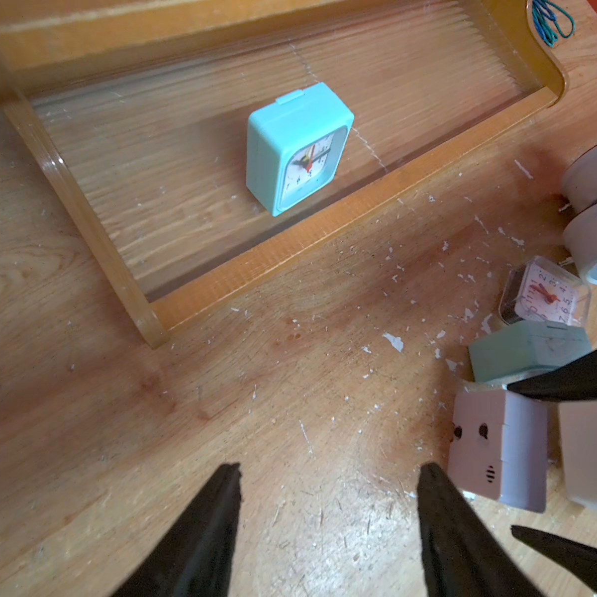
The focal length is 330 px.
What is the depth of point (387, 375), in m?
0.248
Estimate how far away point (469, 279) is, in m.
0.300
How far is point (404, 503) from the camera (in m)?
0.226
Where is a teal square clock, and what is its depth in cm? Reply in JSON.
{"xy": [297, 131], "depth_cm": 18.9}
